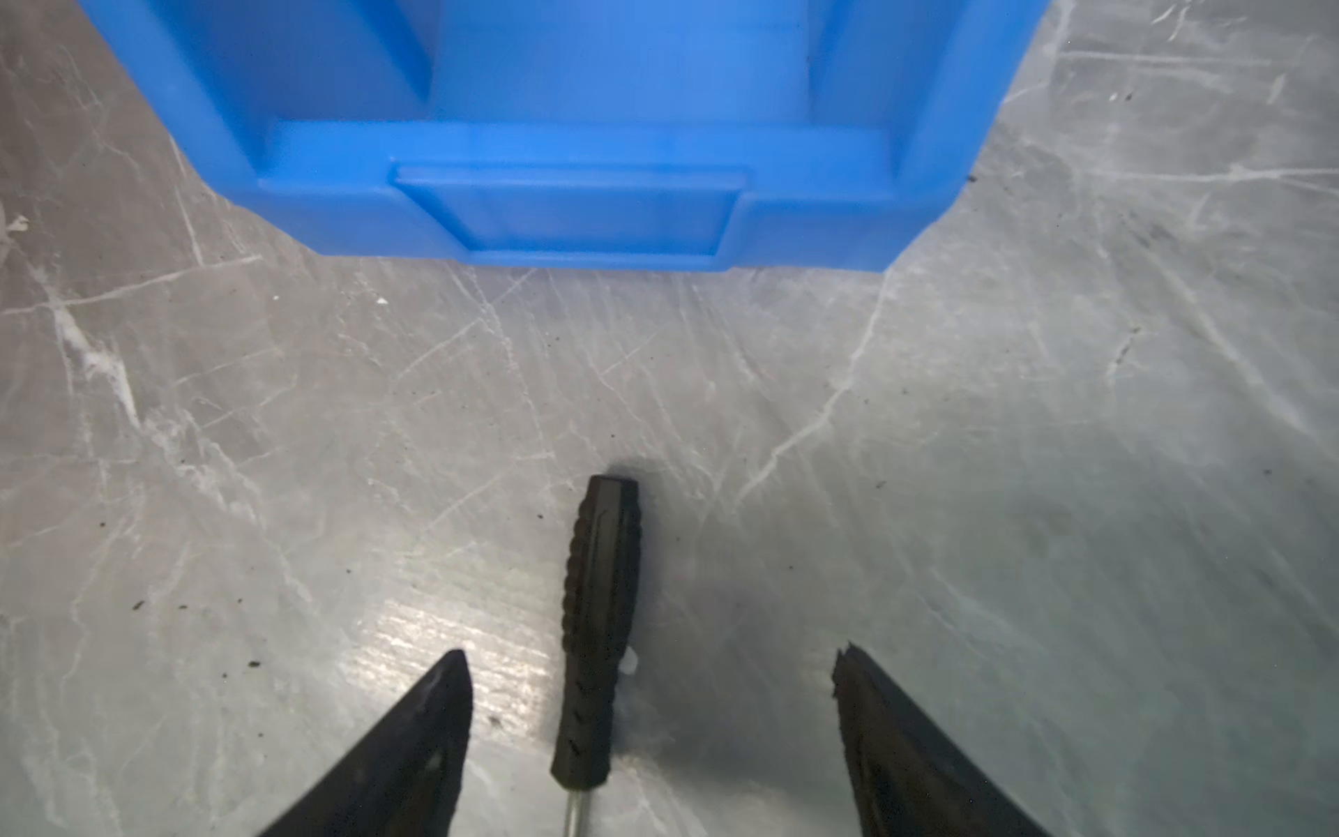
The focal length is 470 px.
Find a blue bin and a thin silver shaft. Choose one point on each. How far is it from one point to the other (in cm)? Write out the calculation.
Blue bin: at (657, 134), depth ≈ 9.8 cm
Thin silver shaft: at (579, 797), depth ≈ 13.0 cm
Gap in the image plane ≈ 15.6 cm
Depth gap = 13.0 − 9.8 = 3.2 cm
Distance = √(gap in the image plane² + depth gap²) = √(15.6² + 3.2²) = 15.9 cm
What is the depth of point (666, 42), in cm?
15.8
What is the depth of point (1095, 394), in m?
0.14
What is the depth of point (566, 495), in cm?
14.2
